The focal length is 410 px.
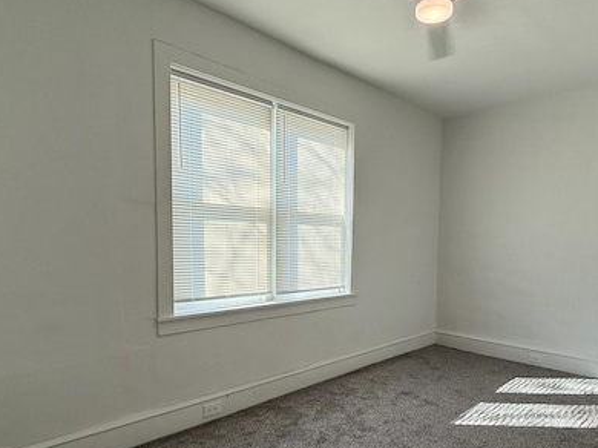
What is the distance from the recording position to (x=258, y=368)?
298cm

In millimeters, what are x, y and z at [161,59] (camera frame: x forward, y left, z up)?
(2623, 784, 938)

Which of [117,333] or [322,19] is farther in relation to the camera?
[322,19]

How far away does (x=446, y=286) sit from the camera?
15.1 feet

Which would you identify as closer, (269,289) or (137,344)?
(137,344)

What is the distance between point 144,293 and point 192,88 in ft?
4.37

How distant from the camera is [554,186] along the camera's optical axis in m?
3.82

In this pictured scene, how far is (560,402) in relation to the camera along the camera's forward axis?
285 cm

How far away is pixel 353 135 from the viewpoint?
3788 millimetres

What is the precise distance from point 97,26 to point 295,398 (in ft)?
8.76

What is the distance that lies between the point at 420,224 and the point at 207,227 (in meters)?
2.57

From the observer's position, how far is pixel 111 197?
240cm

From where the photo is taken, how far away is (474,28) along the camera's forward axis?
2.80m

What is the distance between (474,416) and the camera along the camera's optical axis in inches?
104

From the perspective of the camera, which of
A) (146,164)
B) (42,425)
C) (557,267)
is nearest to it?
(42,425)

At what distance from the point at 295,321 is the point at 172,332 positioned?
40.4 inches

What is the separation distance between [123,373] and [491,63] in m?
3.44

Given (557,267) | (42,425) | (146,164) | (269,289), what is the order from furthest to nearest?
(557,267) > (269,289) > (146,164) > (42,425)

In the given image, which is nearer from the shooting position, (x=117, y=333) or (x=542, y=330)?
(x=117, y=333)

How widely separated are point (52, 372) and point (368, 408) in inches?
78.3

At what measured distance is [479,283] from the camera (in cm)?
432

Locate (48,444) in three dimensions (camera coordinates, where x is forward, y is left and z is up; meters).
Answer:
(2.09, 1.27, -1.14)

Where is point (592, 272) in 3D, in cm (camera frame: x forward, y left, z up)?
(351, -270, -45)
